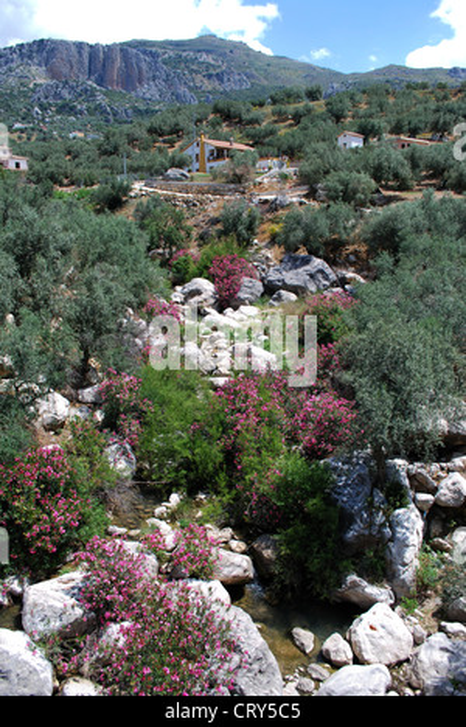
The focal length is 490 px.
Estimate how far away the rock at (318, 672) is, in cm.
595.7
